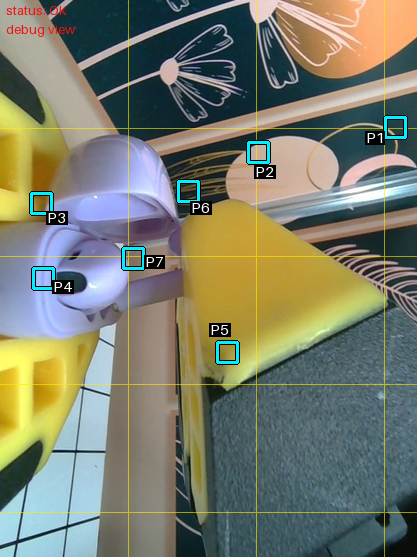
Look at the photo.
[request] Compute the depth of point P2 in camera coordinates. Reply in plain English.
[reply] About 70.6 cm from the camera.
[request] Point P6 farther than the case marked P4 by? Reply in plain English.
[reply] 75.0 cm more distance.
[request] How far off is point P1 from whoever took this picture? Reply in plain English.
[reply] It's about 66.7 cm away.
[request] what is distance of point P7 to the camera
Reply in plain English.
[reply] The camera is 92.1 cm from point P7.
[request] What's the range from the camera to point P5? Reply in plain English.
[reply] Point P5 sits about 5.3 cm away.
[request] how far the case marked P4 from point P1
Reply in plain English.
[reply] ~78.8 cm
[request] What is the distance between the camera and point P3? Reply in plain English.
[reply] Its depth is about 6.2 cm.
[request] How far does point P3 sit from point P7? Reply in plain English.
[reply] Close to 87.5 cm.
